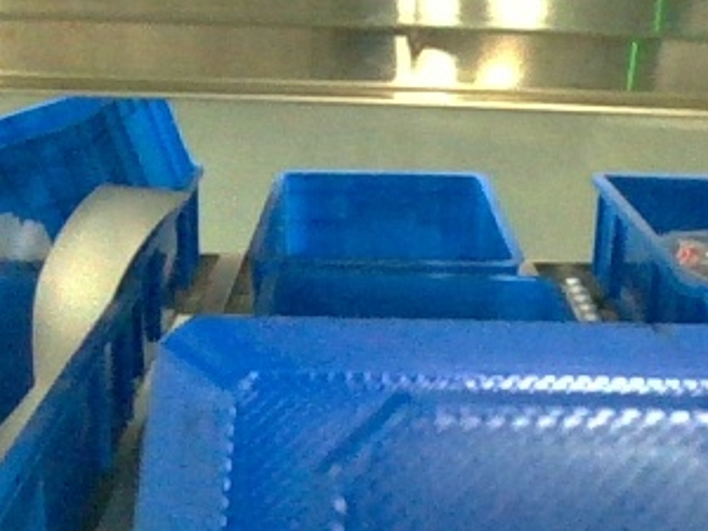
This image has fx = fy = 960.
How far does pixel 41,310 lie from the point of view of this shot?
Options: 100 cm | 70 cm | 34 cm | 49 cm
100 cm
How far does pixel 81,451 lie from the point of view of this shot?
Options: 86 cm | 361 cm | 176 cm | 42 cm
86 cm
How far does pixel 86,331 lie from the point of view of this shot?
Options: 211 cm | 45 cm | 98 cm | 457 cm
98 cm
How far does pixel 326,518 lie from the point of view of this shot?
Options: 15 cm | 7 cm
7 cm
How far does pixel 41,189 lie from the point of view of this shot?
Options: 105 cm | 277 cm | 171 cm | 448 cm
105 cm
